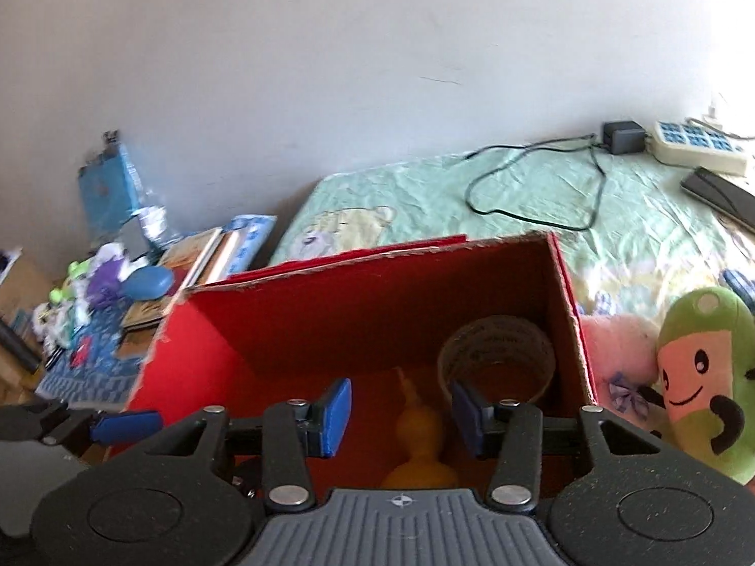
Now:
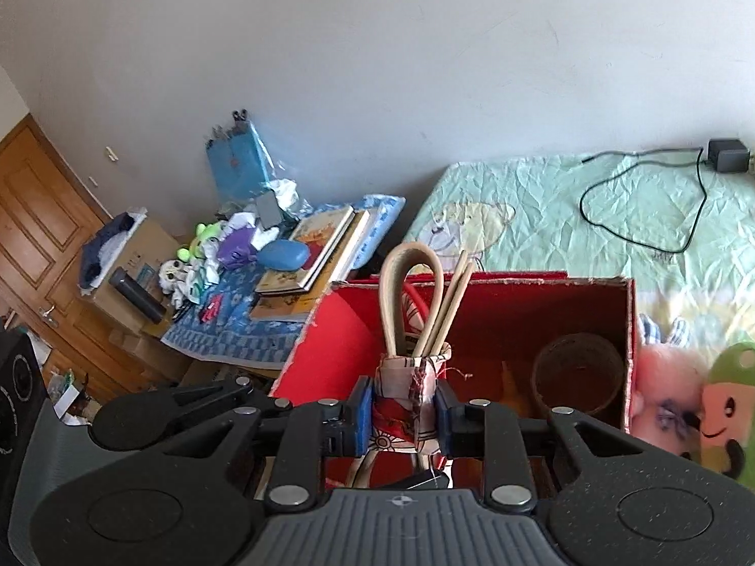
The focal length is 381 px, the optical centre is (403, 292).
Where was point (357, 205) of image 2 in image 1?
[225, 228]
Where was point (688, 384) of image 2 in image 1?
[638, 351]
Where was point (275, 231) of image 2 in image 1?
[142, 261]
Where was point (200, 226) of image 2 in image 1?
[72, 264]
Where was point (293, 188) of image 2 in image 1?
[162, 216]
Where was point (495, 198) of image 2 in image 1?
[372, 202]
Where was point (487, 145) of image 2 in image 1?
[362, 152]
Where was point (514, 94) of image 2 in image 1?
[391, 93]
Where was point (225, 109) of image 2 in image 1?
[97, 131]
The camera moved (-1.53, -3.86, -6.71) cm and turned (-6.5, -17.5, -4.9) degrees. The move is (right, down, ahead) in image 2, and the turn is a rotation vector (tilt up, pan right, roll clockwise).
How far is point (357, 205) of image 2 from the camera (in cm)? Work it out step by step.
Match in image 1: (225, 228)
Lens distortion: too large to triangulate
Estimated depth ~ 77.5 cm
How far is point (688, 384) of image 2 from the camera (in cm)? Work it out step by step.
Match in image 1: (638, 351)
Lens distortion: too large to triangulate
Estimated depth ~ 22.5 cm
